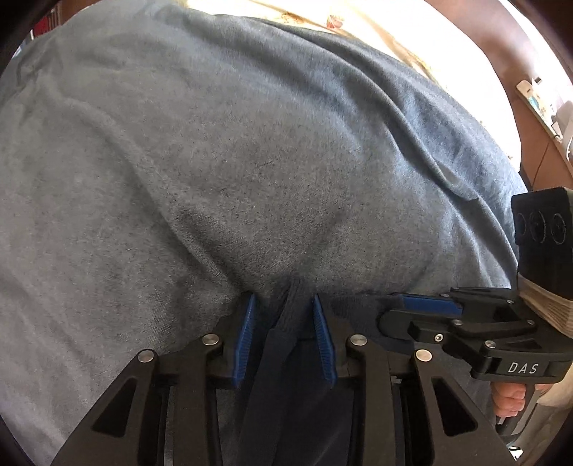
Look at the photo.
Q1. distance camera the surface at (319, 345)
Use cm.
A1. Depth: 9 cm.

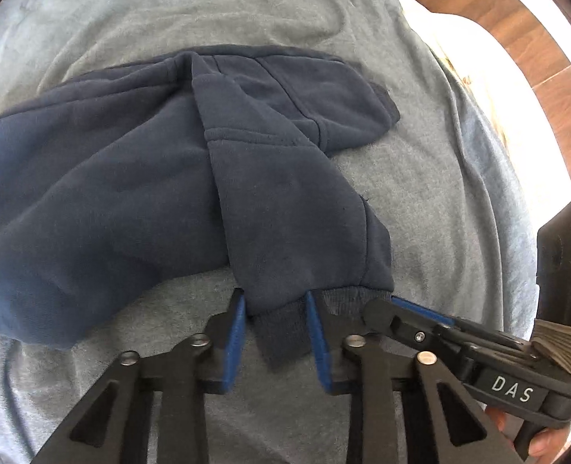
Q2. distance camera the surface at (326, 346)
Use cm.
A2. Depth: 7 cm.

